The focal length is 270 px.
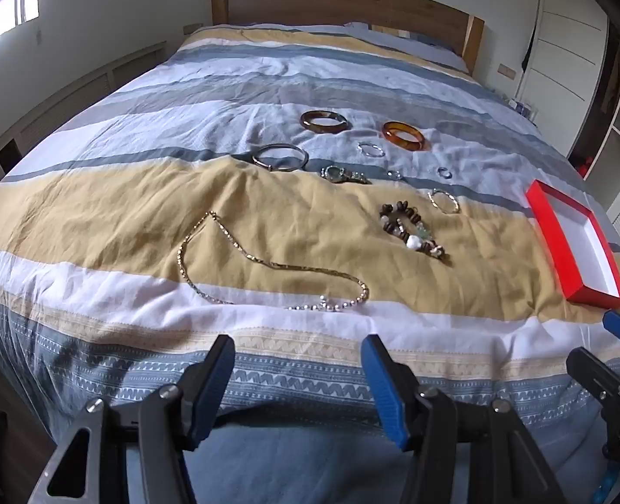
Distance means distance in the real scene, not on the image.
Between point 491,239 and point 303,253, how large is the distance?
0.224m

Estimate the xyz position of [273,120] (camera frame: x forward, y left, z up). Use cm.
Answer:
(37.5, 5.4, 20.4)

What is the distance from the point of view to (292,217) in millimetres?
244

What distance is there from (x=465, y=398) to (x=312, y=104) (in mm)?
484

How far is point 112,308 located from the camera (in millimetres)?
167

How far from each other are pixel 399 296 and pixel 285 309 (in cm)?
9.1

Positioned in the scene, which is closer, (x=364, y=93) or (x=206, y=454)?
(x=206, y=454)

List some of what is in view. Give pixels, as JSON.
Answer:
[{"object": "gold chain necklace", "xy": [250, 257]}]

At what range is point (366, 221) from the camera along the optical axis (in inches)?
9.53

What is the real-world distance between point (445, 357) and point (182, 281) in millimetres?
209

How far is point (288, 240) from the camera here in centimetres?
22.6

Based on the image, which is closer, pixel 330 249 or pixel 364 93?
pixel 330 249

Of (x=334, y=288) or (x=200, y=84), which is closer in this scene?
(x=334, y=288)

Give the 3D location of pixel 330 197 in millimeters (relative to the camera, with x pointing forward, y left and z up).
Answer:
(266, -21, 55)

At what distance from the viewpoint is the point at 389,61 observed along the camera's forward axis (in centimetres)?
91.0

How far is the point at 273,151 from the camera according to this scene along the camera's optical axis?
32.6 cm

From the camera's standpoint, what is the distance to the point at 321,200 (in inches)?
10.37

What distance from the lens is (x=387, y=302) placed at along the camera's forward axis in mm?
195
